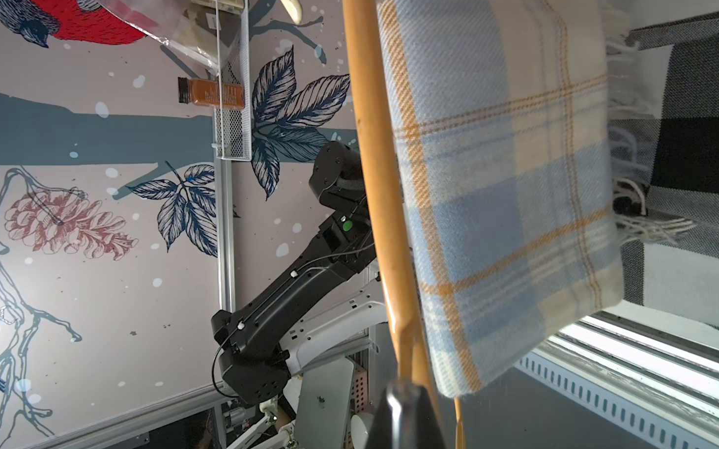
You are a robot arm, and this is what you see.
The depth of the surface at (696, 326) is 331 millimeters.
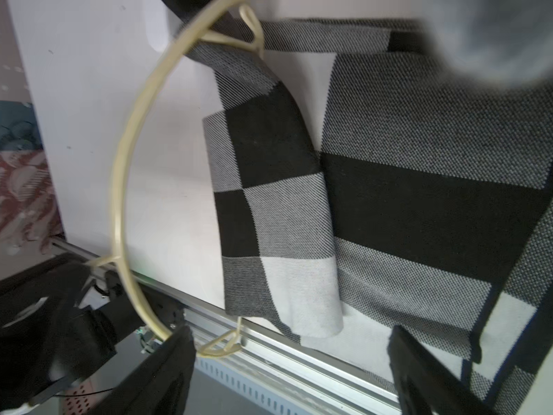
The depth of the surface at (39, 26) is 386 millimeters.
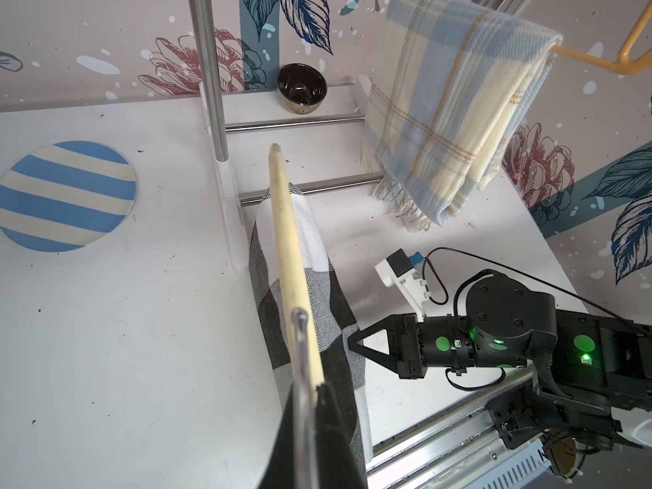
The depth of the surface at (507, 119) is 307 millimeters.
